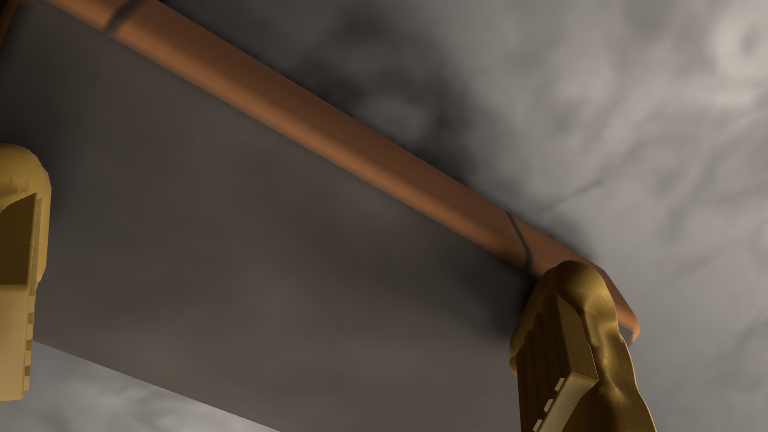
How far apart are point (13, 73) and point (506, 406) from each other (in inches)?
5.40

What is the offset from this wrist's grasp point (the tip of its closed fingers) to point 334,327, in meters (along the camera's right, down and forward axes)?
(0.005, 0.016, 0.013)

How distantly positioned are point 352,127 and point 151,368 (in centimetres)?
7.5

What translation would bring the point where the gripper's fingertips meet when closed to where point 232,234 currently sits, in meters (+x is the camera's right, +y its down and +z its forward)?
(-0.016, -0.006, -0.003)

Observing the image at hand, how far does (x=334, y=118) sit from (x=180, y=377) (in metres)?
0.073

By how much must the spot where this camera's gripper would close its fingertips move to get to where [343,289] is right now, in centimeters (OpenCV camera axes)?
(0.7, 0.7, 0.7)

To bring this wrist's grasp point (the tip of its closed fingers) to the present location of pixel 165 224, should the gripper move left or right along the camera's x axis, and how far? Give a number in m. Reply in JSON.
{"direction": "left", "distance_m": 0.029}

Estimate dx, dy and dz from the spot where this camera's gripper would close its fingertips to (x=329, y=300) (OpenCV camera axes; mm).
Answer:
(4, 9, 8)

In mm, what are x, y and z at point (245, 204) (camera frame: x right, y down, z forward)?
(-29, -2, 128)

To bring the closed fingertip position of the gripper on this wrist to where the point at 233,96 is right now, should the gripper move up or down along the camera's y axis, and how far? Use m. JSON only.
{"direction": "up", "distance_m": 0.033}

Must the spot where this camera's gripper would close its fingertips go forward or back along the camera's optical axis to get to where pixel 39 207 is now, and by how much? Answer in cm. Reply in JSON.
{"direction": "back", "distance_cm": 2.7}

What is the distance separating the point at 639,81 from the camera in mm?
155

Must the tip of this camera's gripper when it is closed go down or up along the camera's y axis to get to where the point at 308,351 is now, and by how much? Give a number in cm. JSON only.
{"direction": "down", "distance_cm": 2.3}

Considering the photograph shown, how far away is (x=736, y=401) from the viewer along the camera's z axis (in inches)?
8.73

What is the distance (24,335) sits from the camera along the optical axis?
0.090 meters

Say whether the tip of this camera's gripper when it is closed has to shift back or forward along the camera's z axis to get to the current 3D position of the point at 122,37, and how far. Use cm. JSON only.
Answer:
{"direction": "back", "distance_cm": 2.4}

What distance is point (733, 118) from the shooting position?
163 mm

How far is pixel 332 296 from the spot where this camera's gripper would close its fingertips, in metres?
0.012

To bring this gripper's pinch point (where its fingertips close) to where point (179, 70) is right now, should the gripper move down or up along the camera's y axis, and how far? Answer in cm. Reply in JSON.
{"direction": "up", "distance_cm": 3.7}

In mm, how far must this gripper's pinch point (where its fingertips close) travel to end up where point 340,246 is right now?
8
